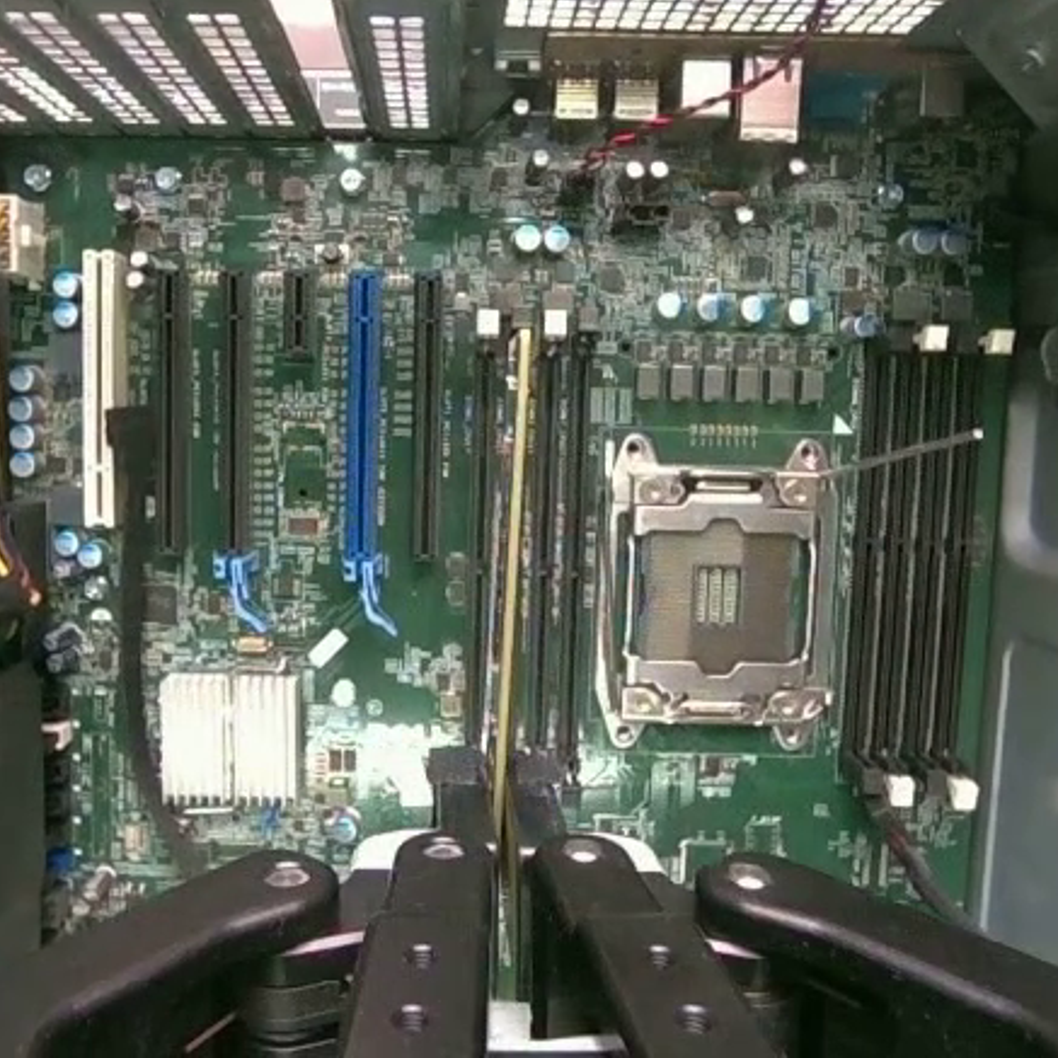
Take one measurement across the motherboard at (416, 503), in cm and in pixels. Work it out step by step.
Physical size ≈ 31.0 cm
Opposite edges: (48, 517), (997, 481)
Apparent size = √((997 - 48)² + (517 - 481)²) = 950 px
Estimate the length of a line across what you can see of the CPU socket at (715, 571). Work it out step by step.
Physical size ≈ 8.3 cm
Opposite edges: (711, 722), (718, 468)
Apparent size = √((718 - 711)² + (722 - 468)²) = 254 px
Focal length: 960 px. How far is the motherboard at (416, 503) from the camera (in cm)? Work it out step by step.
Distance from the camera = focal length · physical size / apparent size = 960 · 31.0 / 950 = 31.3 cm
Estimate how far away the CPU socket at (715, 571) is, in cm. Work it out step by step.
Distance from the camera = focal length · physical size / apparent size = 960 · 8.3 / 254 = 31.4 cm
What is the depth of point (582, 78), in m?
0.286
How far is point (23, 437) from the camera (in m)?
0.303
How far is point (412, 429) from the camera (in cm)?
30.9
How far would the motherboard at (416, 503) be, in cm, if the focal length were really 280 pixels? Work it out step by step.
Distance from the camera = focal length · physical size / apparent size = 280 · 31.0 / 950 = 9.1 cm
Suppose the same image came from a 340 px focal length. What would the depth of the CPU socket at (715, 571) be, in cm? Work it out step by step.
Distance from the camera = focal length · physical size / apparent size = 340 · 8.3 / 254 = 11.1 cm
